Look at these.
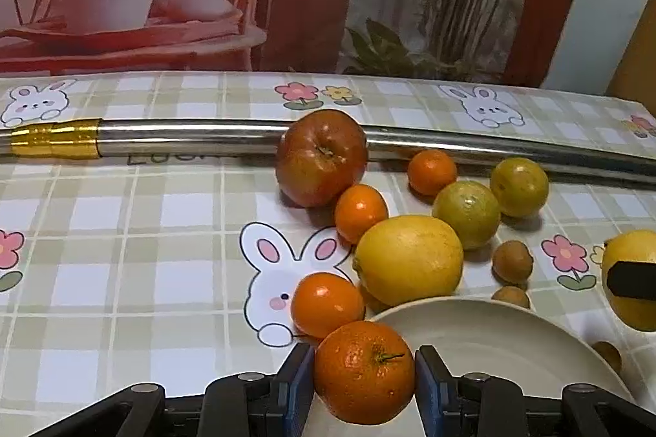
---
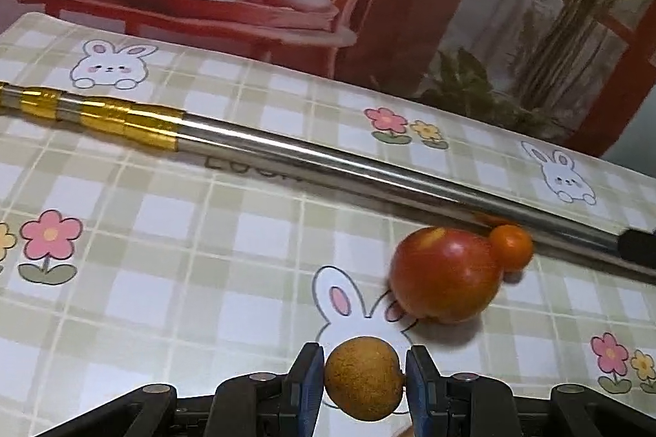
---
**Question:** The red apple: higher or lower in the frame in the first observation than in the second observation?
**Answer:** Higher.

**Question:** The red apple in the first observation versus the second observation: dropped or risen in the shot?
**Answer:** Risen.

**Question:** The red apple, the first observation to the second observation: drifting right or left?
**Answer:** Right.

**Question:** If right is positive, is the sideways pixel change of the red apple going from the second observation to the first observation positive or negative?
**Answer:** Negative.

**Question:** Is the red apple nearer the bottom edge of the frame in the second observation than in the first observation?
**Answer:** Yes.

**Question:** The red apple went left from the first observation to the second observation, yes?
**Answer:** No.

